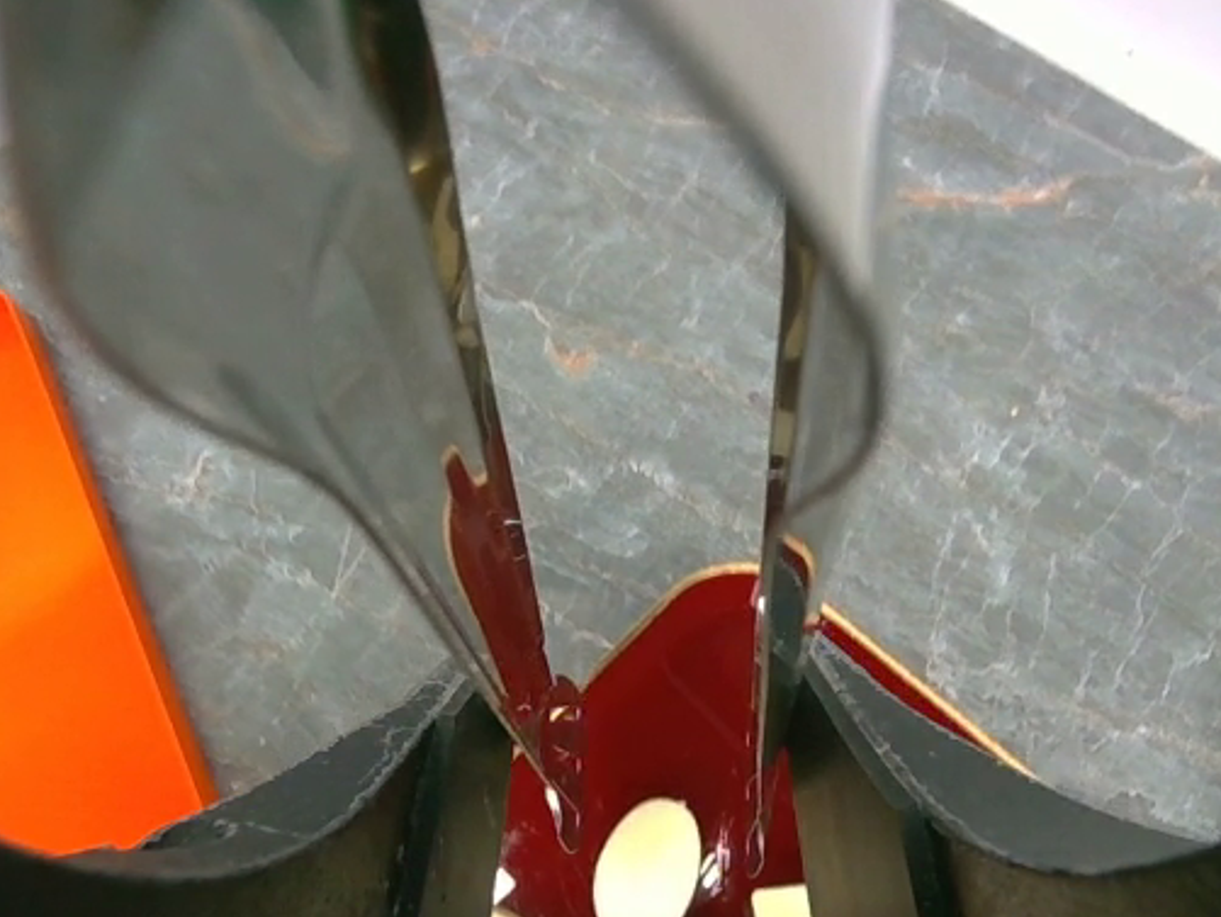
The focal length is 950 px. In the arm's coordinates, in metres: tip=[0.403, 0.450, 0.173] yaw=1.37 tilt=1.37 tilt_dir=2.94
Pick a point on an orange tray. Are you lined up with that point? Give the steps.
Orange tray: at (37, 723)
Spot straight below the gripper: (647, 824)
Error right in the picture: about -0.192 m
Error up in the picture: about 0.033 m
Picture right, in the arm's axes = (cos(yaw), sin(yaw)) = (cos(1.37), sin(1.37)) = (0.199, 0.980)
Picture up, in the arm's axes = (-sin(yaw), cos(yaw)) = (-0.980, 0.199)
Move = error right * picture right + error up * picture up = -0.192 * (0.199, 0.980) + 0.033 * (-0.980, 0.199) = (-0.071, -0.182) m
Target = tip + move = (0.403, 0.450) + (-0.071, -0.182) = (0.332, 0.268) m
Distance to move = sqrt((-0.071)^2 + (-0.182)^2) = 0.195 m
Lined up (within 0.02 m)? 0.195 >= 0.02, so no
